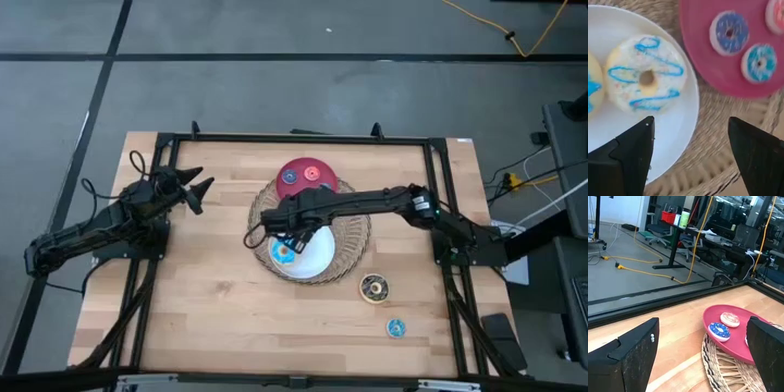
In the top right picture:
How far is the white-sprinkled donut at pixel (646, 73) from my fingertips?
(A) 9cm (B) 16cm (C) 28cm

(A)

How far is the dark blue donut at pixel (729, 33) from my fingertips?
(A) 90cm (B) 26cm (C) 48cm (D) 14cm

(D)

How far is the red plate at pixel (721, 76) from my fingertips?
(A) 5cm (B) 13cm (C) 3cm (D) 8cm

(B)

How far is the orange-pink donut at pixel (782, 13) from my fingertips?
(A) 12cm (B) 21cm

(B)

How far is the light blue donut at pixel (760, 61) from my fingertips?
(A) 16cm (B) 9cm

(A)

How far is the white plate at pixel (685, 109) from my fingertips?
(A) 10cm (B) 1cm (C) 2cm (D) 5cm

(A)

